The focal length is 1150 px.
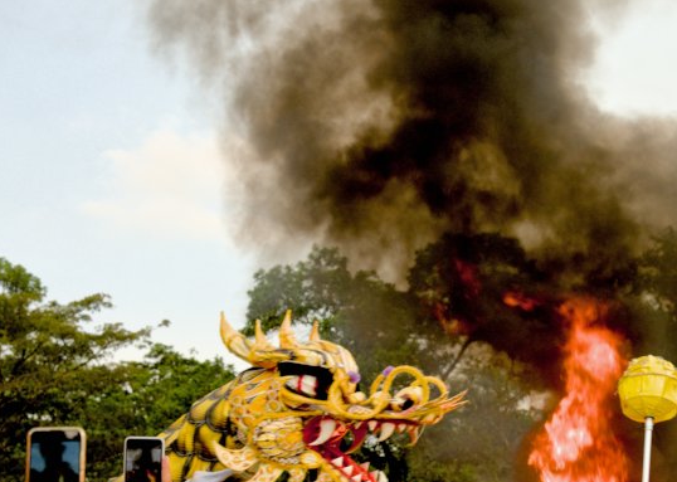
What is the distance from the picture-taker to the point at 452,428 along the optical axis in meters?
26.4

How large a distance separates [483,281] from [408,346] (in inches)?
102

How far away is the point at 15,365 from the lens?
89.7 feet

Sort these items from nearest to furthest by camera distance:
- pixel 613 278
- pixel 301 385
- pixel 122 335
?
pixel 301 385, pixel 613 278, pixel 122 335

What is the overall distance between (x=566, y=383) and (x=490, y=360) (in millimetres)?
2089

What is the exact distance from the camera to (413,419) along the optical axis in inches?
523

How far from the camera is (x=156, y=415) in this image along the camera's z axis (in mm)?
28960

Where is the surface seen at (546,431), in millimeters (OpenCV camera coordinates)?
(4406, 4023, 24026)

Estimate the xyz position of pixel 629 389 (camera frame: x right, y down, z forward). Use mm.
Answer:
(2063, 1051, 8019)

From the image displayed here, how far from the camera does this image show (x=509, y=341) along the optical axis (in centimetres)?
2406

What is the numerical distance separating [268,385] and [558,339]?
12.0 meters

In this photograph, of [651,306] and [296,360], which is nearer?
[296,360]

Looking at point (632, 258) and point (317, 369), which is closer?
point (317, 369)

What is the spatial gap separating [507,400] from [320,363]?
1327 centimetres

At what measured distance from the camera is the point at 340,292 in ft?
84.8

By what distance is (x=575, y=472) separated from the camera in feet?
75.7

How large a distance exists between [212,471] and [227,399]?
795 millimetres

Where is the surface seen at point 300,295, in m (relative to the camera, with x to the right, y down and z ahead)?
(-0.89, 1.26, 26.69)

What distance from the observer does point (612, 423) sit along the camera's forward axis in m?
22.8

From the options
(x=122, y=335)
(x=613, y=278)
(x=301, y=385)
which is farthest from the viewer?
(x=122, y=335)

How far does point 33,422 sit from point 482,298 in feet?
36.5

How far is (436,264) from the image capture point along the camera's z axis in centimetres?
2422

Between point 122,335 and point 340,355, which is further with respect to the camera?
point 122,335
